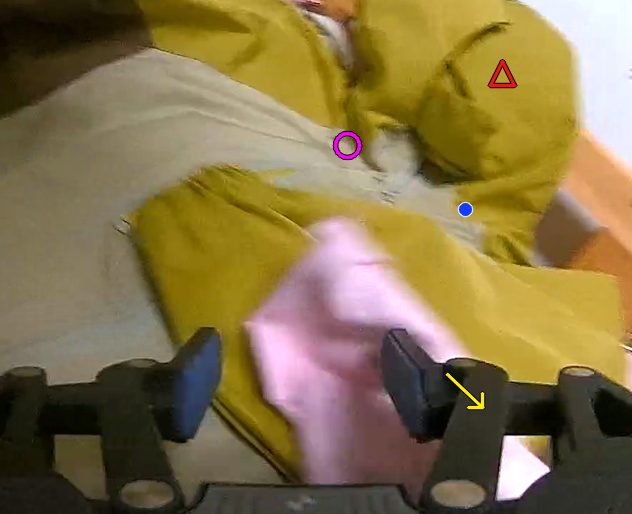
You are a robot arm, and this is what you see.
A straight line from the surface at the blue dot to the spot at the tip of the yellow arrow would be 36.1 cm long.
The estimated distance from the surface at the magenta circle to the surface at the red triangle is 15.1 cm.
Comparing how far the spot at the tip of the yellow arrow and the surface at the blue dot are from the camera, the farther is the surface at the blue dot.
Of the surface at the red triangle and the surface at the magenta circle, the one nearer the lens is the surface at the red triangle.
